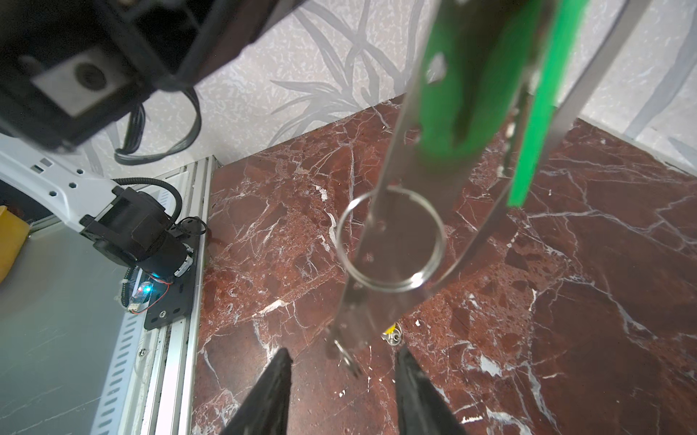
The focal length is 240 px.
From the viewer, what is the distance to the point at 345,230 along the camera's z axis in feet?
1.323

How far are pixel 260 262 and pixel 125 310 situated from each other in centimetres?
23.7

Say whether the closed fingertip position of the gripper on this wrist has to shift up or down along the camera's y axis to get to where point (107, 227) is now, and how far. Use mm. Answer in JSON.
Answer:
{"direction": "up", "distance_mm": 41}

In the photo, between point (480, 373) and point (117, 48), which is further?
point (480, 373)

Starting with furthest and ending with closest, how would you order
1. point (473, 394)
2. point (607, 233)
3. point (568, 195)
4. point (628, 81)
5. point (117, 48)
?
point (628, 81), point (568, 195), point (607, 233), point (473, 394), point (117, 48)

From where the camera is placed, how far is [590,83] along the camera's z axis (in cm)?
43.4

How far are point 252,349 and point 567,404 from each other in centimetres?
33.8

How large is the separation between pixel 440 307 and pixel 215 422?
0.956 feet

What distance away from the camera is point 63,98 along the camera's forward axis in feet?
0.191

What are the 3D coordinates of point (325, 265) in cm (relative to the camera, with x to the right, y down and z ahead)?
(-2.2, 6.6, 37.2)

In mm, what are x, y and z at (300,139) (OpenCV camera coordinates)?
(-96, -183, 601)

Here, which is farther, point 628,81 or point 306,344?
point 628,81

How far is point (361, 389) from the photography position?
0.882ft

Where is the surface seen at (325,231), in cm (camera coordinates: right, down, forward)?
(-2.5, 1.9, 41.1)

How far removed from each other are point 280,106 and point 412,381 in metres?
0.652

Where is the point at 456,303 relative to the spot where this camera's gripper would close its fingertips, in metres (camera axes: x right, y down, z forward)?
(0.143, 0.046, 0.204)

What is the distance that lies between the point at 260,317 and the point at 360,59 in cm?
58.1

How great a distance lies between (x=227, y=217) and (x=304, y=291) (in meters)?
0.242

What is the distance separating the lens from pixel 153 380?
1.072 feet

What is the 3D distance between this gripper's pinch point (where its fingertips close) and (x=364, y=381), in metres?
0.216

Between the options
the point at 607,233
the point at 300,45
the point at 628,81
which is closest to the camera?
the point at 607,233

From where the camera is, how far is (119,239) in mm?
313

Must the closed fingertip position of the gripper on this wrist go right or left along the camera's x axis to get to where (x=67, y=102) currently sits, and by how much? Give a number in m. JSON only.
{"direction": "left", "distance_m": 0.064}

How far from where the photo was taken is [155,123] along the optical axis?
22.55 inches

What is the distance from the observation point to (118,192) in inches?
12.63

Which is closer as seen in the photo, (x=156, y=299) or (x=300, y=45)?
(x=156, y=299)

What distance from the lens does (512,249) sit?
32.3 cm
